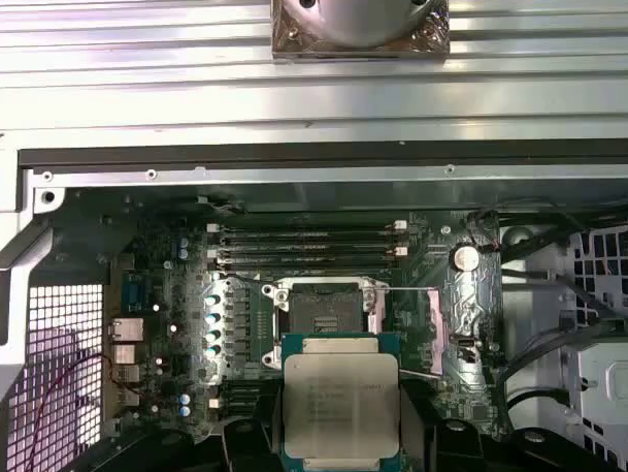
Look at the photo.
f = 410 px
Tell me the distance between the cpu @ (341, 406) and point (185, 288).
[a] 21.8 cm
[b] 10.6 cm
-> [a]
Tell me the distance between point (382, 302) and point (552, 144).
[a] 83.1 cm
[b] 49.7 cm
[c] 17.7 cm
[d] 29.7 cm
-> [c]
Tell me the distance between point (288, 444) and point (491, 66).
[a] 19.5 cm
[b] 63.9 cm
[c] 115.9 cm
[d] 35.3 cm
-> [d]
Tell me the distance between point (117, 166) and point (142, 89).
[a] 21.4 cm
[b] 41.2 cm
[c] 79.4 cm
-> [a]
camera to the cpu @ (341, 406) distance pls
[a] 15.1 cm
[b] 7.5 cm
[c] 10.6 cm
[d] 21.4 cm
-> [a]
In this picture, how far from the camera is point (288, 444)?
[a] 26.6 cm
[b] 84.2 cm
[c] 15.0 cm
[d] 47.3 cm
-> [c]
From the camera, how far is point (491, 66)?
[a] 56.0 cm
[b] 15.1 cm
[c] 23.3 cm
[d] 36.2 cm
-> [d]
